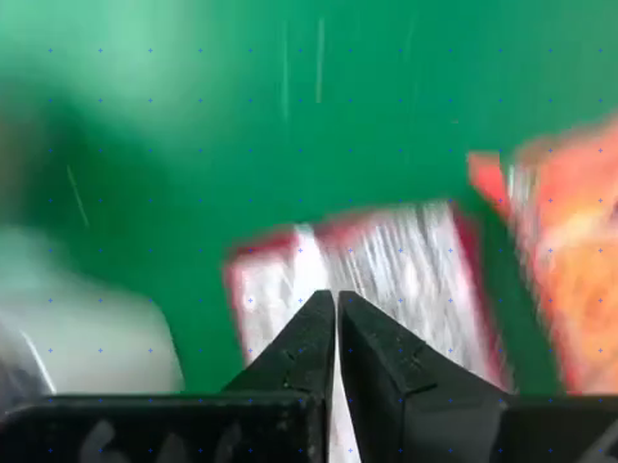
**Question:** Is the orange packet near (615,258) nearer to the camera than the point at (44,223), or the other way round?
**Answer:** the orange packet near (615,258)

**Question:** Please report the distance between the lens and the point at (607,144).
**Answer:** 14.9 cm

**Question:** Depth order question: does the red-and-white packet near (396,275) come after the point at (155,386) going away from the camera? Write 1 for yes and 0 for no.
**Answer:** 0

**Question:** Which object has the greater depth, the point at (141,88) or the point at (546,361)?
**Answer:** the point at (141,88)

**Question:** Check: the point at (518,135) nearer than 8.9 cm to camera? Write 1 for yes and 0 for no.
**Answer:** 0

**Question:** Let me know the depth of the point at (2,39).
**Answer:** 26.9 cm

